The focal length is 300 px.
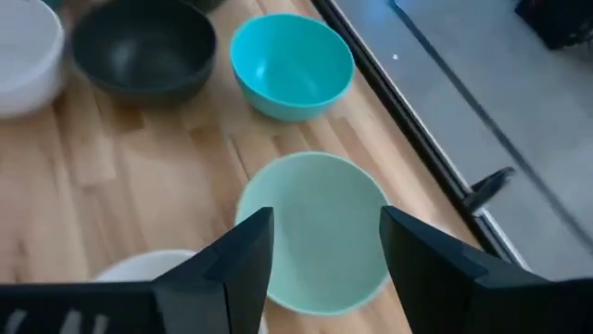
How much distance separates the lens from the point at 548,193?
1566 millimetres

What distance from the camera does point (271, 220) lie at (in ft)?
0.32

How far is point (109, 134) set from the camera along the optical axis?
355 mm

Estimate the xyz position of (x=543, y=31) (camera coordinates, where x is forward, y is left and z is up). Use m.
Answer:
(2.269, -1.830, 1.037)

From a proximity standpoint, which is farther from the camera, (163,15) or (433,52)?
(433,52)

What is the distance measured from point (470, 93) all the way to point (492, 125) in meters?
0.24

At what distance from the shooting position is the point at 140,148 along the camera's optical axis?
0.35m

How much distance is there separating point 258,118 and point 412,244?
347 millimetres

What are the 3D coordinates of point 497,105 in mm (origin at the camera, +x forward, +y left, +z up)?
(1815, -1182, 380)

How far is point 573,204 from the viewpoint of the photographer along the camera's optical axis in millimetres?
1560

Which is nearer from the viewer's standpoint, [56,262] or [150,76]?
[56,262]

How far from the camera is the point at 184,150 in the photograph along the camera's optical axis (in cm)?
36.5

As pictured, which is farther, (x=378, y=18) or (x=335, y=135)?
(x=378, y=18)

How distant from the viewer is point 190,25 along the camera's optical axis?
1.235 ft

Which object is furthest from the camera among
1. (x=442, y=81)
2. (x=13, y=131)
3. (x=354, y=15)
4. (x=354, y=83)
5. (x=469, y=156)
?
(x=354, y=15)

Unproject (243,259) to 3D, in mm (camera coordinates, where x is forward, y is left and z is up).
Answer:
(68, 13, -21)

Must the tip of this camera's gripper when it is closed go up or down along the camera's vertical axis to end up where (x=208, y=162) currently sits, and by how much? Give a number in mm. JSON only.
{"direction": "up", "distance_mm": 25}

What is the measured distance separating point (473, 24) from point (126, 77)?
2500mm

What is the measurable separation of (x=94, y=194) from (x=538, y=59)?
8.938 feet

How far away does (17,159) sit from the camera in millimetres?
323

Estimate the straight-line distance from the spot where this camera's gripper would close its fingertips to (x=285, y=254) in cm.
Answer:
23.6

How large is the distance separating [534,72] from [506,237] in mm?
2241

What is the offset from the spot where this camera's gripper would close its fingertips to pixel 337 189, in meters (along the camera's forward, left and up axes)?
(0.217, -0.028, -0.005)

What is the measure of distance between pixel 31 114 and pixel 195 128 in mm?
184

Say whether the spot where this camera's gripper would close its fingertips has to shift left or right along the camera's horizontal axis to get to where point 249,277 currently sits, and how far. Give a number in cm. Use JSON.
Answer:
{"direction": "left", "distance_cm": 2.3}

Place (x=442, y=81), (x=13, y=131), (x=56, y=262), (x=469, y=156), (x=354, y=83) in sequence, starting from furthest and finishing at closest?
(x=442, y=81) > (x=469, y=156) > (x=354, y=83) > (x=13, y=131) > (x=56, y=262)

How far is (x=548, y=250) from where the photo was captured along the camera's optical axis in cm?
140.6
